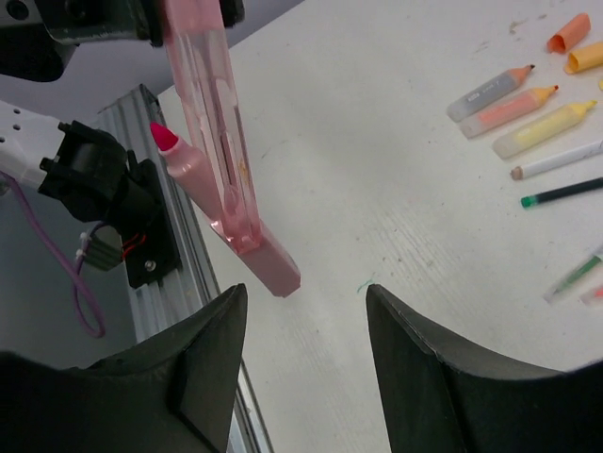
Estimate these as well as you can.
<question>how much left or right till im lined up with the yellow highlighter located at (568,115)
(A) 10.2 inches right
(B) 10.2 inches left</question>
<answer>(A)</answer>
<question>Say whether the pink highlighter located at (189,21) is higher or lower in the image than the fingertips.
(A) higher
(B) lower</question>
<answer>(A)</answer>
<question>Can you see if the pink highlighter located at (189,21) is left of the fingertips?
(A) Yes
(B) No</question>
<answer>(A)</answer>
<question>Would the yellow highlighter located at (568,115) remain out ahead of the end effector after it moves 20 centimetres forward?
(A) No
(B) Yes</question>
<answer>(B)</answer>
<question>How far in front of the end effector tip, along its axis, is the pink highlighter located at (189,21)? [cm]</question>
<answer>0.5 centimetres</answer>
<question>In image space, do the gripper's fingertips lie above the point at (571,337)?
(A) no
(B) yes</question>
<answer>(B)</answer>
